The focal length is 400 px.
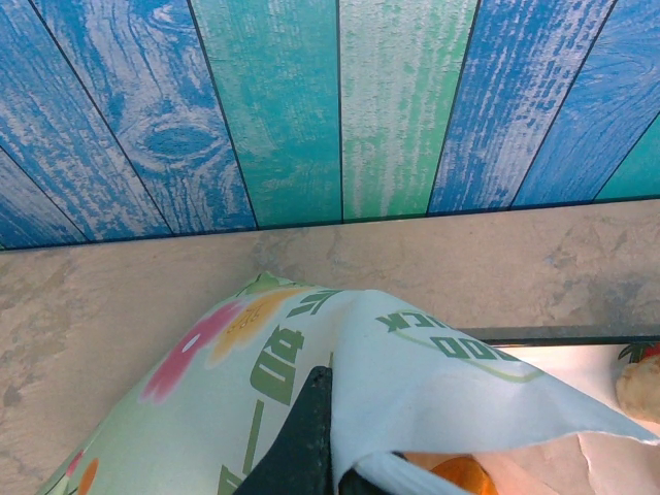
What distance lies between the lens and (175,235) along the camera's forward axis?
0.450m

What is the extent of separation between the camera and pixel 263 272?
0.395 metres

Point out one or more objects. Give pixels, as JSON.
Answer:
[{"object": "printed paper bag", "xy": [433, 361]}]

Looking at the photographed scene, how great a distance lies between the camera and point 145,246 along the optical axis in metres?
0.422

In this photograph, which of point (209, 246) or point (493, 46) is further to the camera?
point (209, 246)

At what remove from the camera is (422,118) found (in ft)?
1.126

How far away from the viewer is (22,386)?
351mm

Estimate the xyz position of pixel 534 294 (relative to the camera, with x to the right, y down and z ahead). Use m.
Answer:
(0.192, 0.044, 0.379)

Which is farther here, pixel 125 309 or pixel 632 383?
pixel 125 309

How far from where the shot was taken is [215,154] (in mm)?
360

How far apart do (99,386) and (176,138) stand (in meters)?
0.226

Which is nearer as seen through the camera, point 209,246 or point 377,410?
point 377,410

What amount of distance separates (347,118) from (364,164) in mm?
57

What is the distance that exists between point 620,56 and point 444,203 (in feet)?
0.633

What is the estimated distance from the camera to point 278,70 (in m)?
0.298

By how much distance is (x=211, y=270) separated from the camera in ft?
1.328

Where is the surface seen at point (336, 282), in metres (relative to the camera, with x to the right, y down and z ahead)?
(0.005, 0.033, 0.393)

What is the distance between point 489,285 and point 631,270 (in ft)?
0.463
